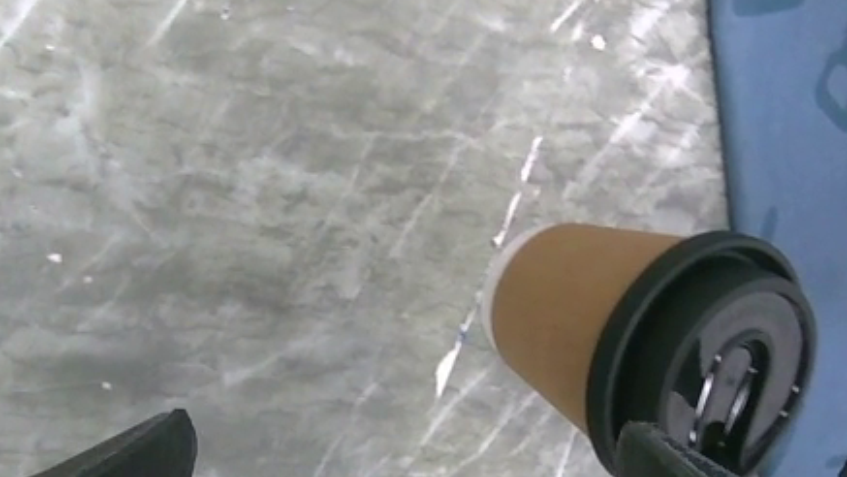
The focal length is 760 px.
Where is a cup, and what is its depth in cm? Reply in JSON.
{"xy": [673, 332], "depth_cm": 21.6}
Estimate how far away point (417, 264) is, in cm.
28.5
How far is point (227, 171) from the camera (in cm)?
24.2
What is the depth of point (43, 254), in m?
0.224
